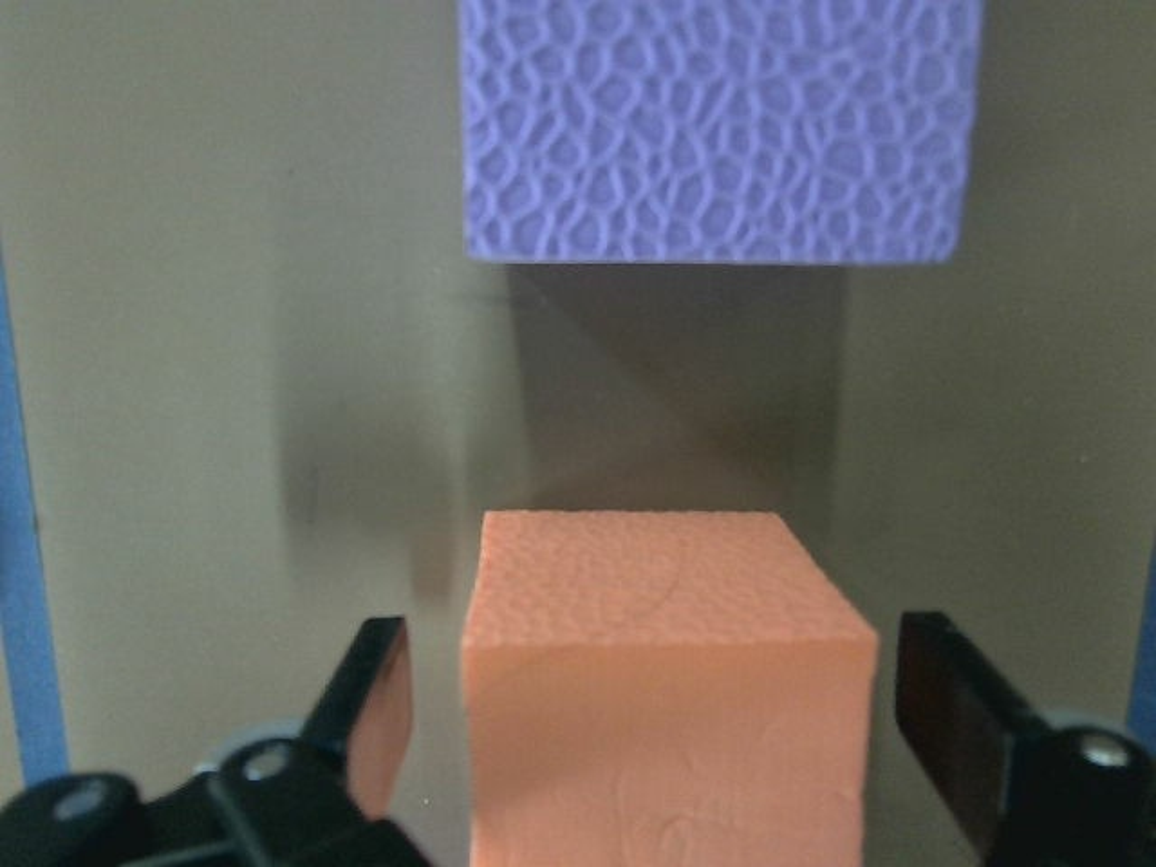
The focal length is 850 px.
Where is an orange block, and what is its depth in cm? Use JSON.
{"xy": [669, 669], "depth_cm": 11.6}
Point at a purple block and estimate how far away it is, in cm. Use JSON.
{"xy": [643, 130], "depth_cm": 9.2}
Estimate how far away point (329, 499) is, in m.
0.17
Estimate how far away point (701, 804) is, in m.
0.12
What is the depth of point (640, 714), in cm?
11.7
